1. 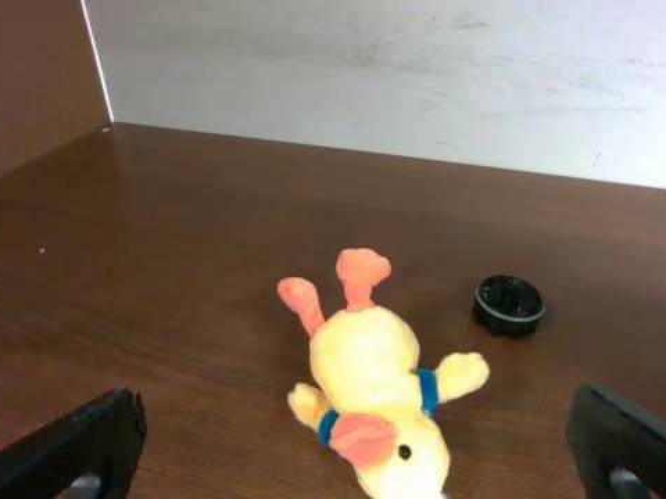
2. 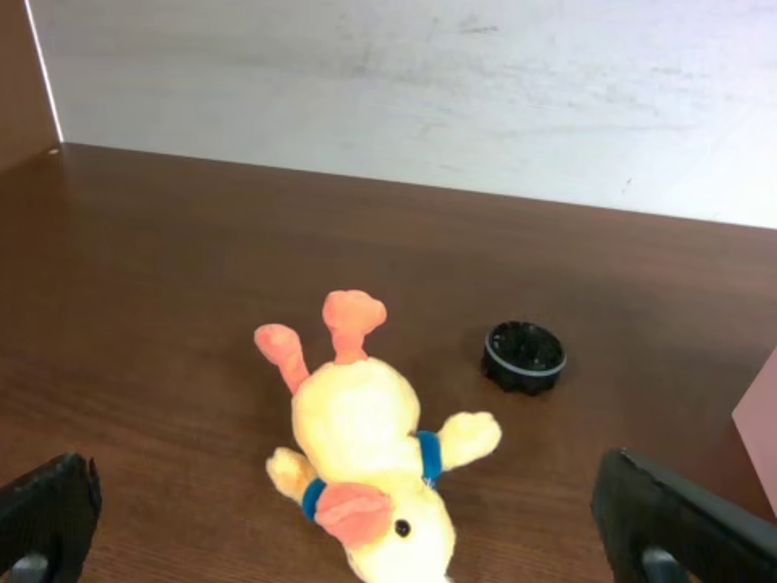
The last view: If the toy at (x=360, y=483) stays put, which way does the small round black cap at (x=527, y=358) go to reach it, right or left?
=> left
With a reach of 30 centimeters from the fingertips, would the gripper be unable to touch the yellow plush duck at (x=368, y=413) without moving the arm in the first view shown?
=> nope
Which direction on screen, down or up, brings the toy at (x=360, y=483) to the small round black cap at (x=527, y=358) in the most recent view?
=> up
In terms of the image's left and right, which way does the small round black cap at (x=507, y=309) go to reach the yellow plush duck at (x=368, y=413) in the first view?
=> left
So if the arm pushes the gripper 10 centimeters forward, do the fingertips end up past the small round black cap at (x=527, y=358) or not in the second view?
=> nope
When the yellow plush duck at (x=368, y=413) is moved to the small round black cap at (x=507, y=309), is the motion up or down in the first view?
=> up
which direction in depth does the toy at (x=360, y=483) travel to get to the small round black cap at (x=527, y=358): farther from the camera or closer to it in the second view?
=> farther
